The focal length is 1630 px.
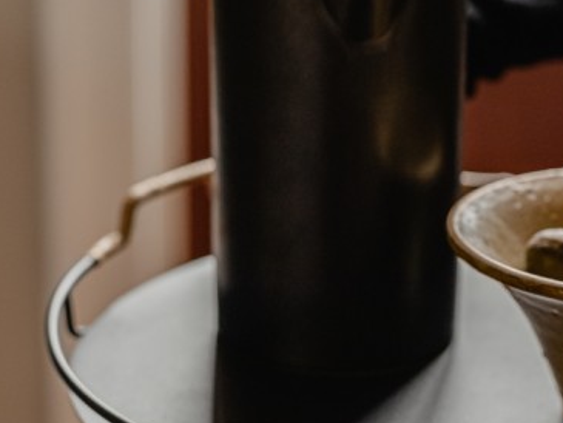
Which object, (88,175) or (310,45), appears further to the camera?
(88,175)

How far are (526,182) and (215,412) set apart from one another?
166mm

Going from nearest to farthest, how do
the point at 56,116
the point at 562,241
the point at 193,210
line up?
the point at 562,241 < the point at 56,116 < the point at 193,210

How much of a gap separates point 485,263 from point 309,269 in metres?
0.10

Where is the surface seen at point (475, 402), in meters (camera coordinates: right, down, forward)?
(0.08, 0.08, 0.66)

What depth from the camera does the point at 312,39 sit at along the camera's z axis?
64 cm

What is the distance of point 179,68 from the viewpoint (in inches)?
66.8

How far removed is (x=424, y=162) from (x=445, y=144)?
0.6 inches

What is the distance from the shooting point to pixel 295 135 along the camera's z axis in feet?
2.17

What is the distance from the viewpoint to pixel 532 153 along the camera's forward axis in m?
1.90

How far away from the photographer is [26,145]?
1.53m

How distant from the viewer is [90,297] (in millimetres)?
1587

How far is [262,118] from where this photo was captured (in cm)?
67

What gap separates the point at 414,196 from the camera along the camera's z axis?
68 centimetres

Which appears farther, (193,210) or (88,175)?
(193,210)

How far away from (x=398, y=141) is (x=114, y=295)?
0.95 metres

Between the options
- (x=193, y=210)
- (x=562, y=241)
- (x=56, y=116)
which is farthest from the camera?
(x=193, y=210)

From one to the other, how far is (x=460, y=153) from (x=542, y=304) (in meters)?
0.12

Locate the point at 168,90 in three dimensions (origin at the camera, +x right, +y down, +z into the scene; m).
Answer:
(-0.11, -0.12, 1.64)

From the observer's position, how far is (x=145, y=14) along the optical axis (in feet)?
5.01

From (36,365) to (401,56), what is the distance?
1006 mm

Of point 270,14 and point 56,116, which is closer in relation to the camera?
point 270,14

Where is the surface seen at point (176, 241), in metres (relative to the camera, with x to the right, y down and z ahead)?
(-0.11, 0.03, 1.78)
